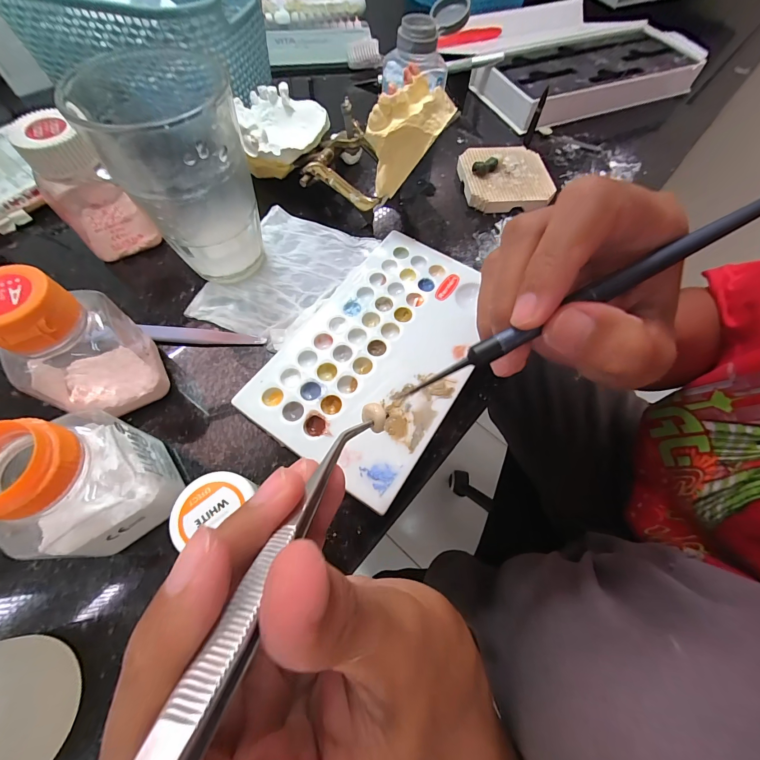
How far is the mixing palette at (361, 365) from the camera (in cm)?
19.0
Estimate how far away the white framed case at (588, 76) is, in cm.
32.9
